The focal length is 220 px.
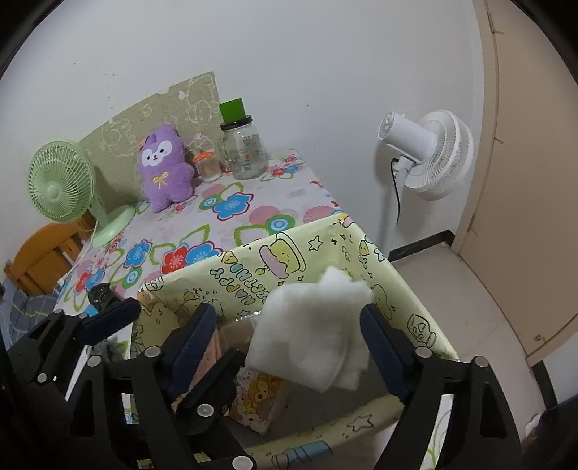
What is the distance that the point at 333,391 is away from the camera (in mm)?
159

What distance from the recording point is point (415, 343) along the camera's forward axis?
0.110 metres

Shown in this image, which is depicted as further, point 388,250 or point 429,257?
point 429,257

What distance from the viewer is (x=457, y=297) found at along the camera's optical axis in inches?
34.80

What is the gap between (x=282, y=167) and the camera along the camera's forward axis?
0.506 meters

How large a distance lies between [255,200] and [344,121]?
40.7 cm

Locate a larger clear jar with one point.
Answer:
[247,154]

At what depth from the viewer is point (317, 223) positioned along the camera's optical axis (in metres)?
0.182

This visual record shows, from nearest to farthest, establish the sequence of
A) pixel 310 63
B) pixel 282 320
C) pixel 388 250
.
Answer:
pixel 282 320 → pixel 310 63 → pixel 388 250

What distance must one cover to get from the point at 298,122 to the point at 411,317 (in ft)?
1.960

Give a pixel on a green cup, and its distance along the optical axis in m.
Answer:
(233, 108), 0.387 m

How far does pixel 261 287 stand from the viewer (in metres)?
0.200

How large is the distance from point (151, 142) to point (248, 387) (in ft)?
1.917

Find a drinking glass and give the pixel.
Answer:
(225, 155)

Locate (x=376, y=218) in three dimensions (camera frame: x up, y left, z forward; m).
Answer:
(0.122, -0.368, 0.863)

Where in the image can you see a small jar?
(207, 166)

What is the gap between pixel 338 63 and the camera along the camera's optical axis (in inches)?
17.85

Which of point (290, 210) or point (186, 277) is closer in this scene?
point (186, 277)

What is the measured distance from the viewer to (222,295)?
19.2 cm

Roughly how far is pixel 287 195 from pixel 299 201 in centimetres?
3.2

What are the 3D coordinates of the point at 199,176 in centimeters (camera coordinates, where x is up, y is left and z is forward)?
(20.2, 24.8, 57.6)

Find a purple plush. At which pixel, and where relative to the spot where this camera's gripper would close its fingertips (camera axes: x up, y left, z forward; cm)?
[164, 168], offset (22.3, 29.1, 31.4)

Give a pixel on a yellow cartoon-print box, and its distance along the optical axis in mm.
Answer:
(289,260), 189 mm
